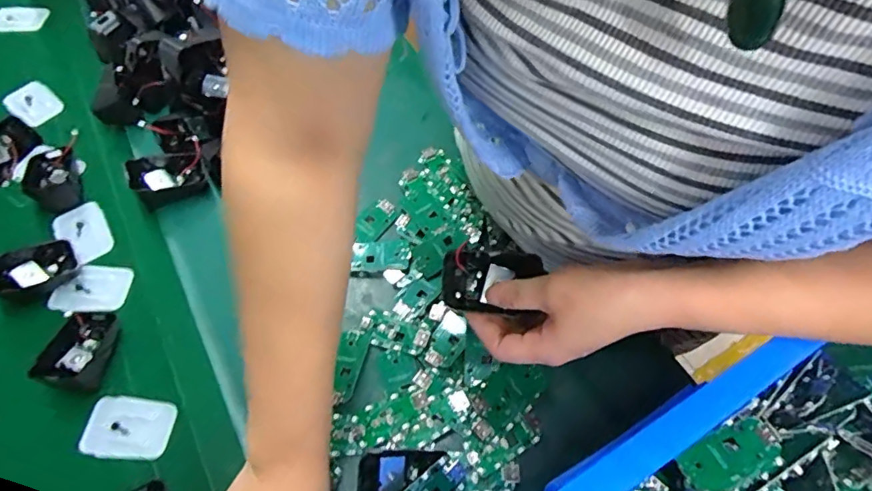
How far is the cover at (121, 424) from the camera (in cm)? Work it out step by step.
Opposite edges: (85, 427), (173, 427)
True size ≈ 7.2 cm
Size in the image = 173 - 85 = 88 px
Focal length ≈ 510 px
Distance from the camera = focal length × true size / size in the image = 510 × 7.2 / 88 = 41.7 cm
